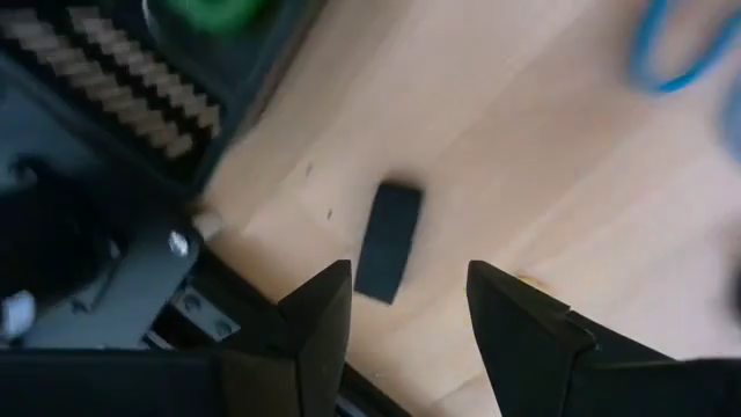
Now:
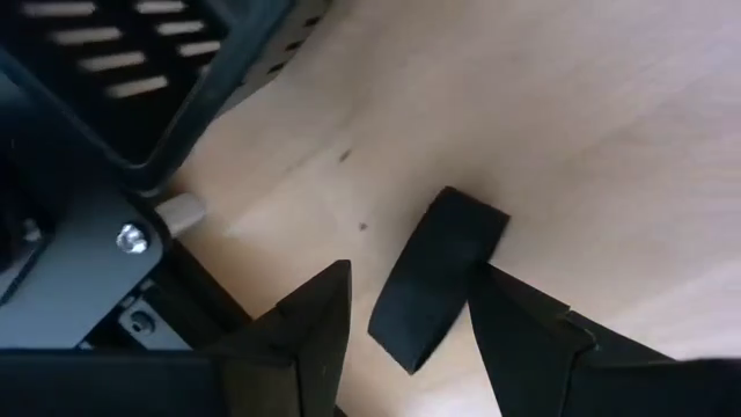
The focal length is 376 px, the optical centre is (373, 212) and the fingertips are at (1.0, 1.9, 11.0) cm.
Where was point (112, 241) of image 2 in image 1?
[167, 248]
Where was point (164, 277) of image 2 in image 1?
[201, 271]
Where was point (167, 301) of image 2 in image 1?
[206, 286]
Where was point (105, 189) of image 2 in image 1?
[162, 211]
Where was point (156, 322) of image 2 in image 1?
[201, 302]
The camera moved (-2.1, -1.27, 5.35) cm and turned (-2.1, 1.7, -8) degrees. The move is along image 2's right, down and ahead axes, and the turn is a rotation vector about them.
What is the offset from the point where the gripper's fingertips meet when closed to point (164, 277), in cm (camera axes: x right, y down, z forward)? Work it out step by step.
Same point in image 1: (201, 271)
Lens distortion: small
Without the rotation = (201, 271) rotated by (2.1, -1.7, 8) degrees = (182, 232)
Parallax in y = 232 - 277 = -45 px
Pixels from centre = 232 - 212 = 20 px
Depth = (focal length * move down - pixels from centre * move ahead) / parallax = (376 * (-1.27) - 20 * 5.35) / (-45) = (-477.52 - 107) / (-45) = -584.52 / (-45) = 13.0 cm
Right of the camera = (x - centre x) * depth / focal length = (164 - 373) * 13.0 / 376 = -7.2 cm
Down from the camera = (y - centre y) * depth / focal length = (277 - 212) * 13.0 / 376 = 2.2 cm
From the fingertips = (right, down, depth) - fingertips = (-7.2, 2.2, 13.0) - (1.0, 1.9, 11.0) = (-8.2, 0.3, 2.0) cm
If I closed now, would that point be between the fingertips? no
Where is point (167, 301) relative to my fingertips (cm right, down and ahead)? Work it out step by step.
Same point in image 1: (206, 286)
Lens distortion: small
Without the rotation = (206, 286) rotated by (2.1, -1.7, 8) degrees = (186, 248)
Parallax in y = 248 - 301 = -53 px
Pixels from centre = 248 - 212 = 36 px
Depth = (focal length * move down - pixels from centre * move ahead) / parallax = (376 * (-1.27) - 36 * 5.35) / (-53) = (-477.52 - 192.6) / (-53) = -670.12 / (-53) = 12.6 cm
Right of the camera = (x - centre x) * depth / focal length = (167 - 373) * 12.6 / 376 = -6.9 cm
Down from the camera = (y - centre y) * depth / focal length = (301 - 212) * 12.6 / 376 = 3.0 cm
From the fingertips = (right, down, depth) - fingertips = (-6.9, 3.0, 12.6) - (1.0, 1.9, 11.0) = (-7.9, 1.1, 1.6) cm
If I closed now, would that point be between the fingertips? no
